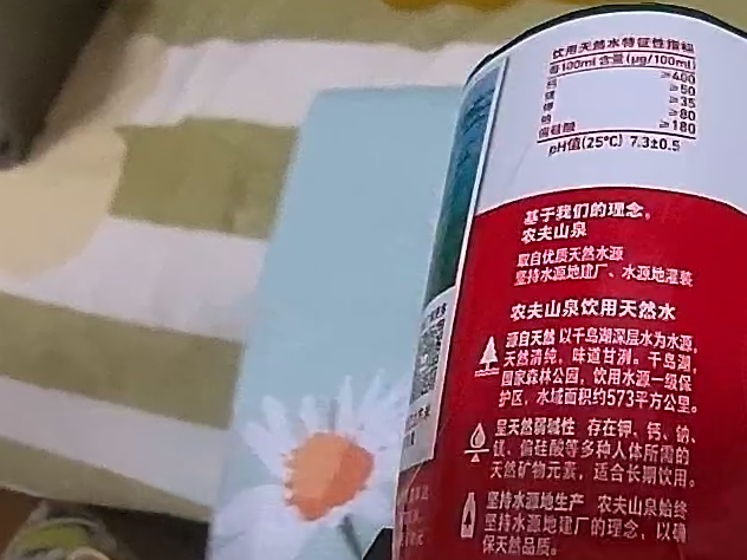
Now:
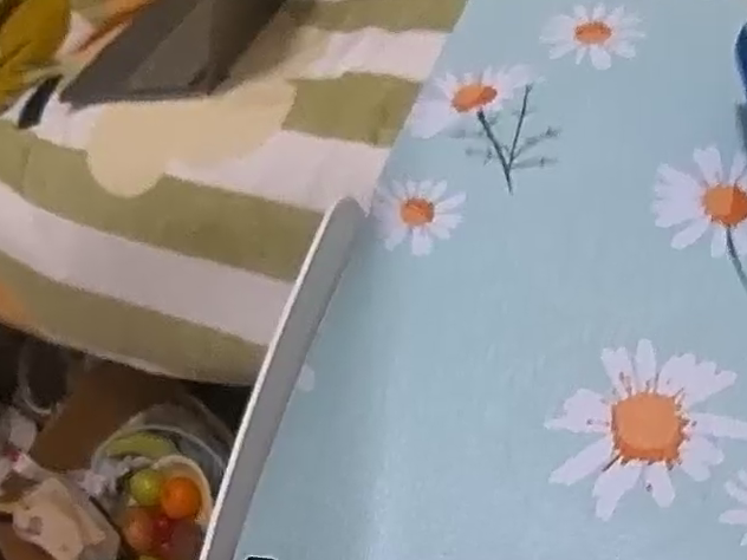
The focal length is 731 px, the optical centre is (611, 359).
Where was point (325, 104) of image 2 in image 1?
[162, 171]
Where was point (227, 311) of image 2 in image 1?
[92, 444]
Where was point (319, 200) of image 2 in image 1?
[169, 314]
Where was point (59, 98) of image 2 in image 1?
out of view
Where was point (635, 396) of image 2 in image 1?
out of view
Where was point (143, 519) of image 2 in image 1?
out of view
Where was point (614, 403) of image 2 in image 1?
out of view
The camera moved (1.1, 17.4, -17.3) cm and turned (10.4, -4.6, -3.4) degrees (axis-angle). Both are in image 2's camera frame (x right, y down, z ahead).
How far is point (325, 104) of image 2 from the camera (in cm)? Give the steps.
Same point in image 1: (162, 171)
Lens distortion: too large to triangulate
Depth by eye: about 61.2 cm
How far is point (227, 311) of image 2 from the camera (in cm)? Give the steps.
Same point in image 1: (92, 444)
Lens distortion: too large to triangulate
Depth by eye: about 63.9 cm
